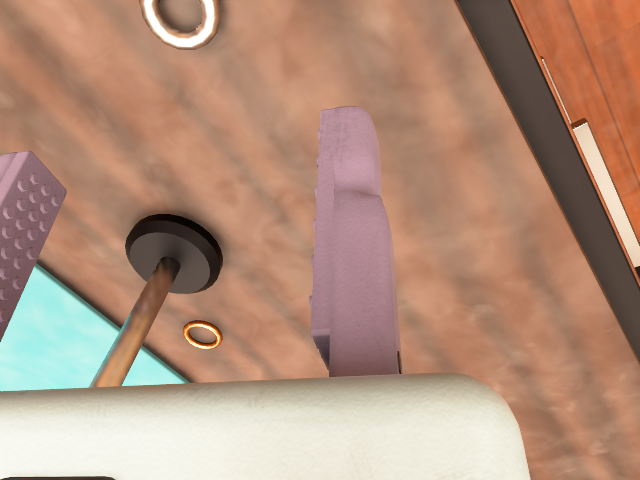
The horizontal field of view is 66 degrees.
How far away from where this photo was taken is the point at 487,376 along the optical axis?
0.429 meters

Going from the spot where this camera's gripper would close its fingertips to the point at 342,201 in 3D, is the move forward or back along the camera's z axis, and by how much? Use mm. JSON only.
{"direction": "back", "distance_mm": 25}

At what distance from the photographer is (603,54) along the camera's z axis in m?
1.049

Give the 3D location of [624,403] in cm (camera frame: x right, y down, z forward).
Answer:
(26.4, 14.2, 43.0)

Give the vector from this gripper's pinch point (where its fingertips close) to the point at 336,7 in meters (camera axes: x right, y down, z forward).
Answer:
(0.008, -0.096, 0.141)

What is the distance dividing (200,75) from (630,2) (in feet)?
3.430

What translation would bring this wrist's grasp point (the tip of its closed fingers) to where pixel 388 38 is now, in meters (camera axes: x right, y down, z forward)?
(0.036, -0.083, 0.148)

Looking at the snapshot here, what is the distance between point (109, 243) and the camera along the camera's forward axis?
0.382 m

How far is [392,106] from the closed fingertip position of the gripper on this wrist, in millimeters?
183

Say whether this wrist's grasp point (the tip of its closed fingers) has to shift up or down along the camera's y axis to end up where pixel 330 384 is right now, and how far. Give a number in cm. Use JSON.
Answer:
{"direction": "down", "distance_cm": 4.2}

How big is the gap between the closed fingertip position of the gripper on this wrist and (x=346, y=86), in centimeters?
17.9

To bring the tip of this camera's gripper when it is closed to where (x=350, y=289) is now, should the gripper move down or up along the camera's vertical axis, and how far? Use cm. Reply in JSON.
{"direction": "down", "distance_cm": 3.2}

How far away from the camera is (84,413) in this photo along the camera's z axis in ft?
0.204

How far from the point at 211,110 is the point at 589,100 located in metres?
1.077

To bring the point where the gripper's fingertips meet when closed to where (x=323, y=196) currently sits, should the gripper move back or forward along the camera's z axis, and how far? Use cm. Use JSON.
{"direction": "back", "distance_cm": 2.2}

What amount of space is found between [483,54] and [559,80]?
3.186 feet

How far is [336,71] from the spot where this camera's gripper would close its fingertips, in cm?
17.7

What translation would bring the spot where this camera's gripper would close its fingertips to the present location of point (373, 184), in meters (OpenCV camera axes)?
(0.010, 0.013, -0.019)

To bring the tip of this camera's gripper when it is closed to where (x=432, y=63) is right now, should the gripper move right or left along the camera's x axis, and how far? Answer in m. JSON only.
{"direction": "right", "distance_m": 0.060}

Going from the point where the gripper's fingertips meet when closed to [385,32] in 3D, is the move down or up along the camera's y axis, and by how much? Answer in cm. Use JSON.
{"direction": "up", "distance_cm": 8.5}
